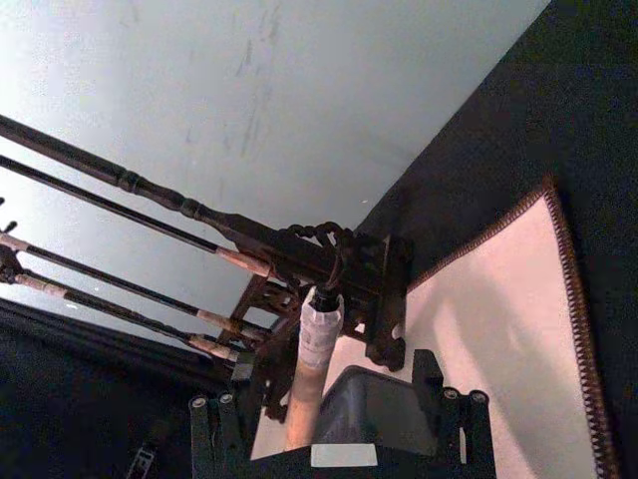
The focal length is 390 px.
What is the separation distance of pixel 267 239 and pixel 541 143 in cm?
16.8

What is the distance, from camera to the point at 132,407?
0.997 metres

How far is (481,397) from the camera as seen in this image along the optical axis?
0.135 m

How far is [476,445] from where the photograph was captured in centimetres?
11.8

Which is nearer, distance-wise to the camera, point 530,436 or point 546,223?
point 530,436

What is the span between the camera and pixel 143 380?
104.1cm

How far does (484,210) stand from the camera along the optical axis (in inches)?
9.22

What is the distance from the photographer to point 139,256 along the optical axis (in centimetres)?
68.9

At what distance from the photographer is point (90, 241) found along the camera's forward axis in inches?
26.82

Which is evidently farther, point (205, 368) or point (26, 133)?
point (205, 368)

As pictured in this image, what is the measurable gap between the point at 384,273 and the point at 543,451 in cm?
15.8

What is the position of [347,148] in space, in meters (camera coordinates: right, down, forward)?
(0.031, -0.092, 0.396)

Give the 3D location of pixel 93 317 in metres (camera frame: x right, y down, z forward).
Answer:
(-0.578, 0.202, 1.009)

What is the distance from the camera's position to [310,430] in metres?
0.181

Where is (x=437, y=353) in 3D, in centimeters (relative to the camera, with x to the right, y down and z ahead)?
(6.8, 6.4, 22.1)

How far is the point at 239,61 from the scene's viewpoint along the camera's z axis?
0.343 meters

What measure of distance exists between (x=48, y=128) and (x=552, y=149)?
51.9 centimetres

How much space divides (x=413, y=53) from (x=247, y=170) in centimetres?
22.4

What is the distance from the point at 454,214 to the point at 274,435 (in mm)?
352

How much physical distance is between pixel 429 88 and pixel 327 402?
0.258 meters

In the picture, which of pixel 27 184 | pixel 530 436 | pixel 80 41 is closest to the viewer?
pixel 530 436

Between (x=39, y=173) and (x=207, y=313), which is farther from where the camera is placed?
(x=207, y=313)

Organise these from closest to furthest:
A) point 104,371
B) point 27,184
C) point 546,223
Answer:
point 546,223, point 27,184, point 104,371
